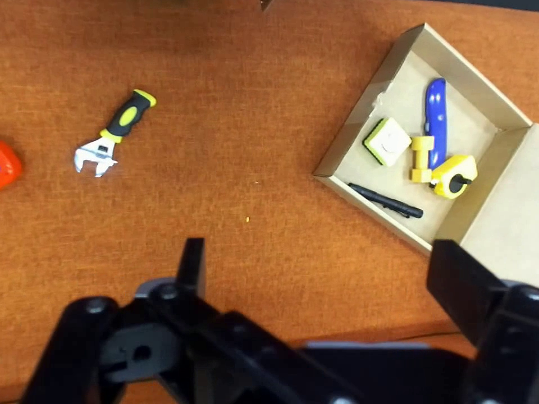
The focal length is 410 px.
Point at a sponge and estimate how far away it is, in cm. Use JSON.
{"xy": [389, 142], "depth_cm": 59.8}
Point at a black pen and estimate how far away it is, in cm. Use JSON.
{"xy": [386, 201], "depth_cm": 61.3}
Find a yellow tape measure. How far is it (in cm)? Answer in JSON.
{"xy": [454, 174], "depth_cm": 61.9}
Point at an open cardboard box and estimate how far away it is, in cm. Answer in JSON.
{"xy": [467, 83], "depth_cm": 60.8}
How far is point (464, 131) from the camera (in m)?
0.655
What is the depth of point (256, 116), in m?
0.569
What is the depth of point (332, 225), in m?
0.621
